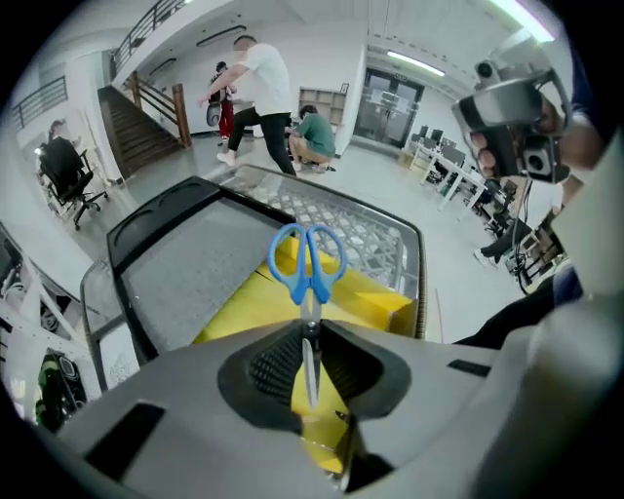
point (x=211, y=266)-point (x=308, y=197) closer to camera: point (x=211, y=266)
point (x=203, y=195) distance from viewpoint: 193 mm
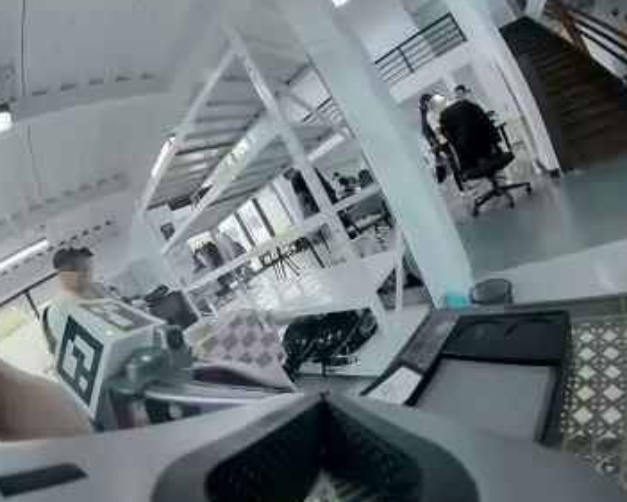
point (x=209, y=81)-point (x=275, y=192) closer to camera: point (x=209, y=81)
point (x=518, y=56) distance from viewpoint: 1932 mm
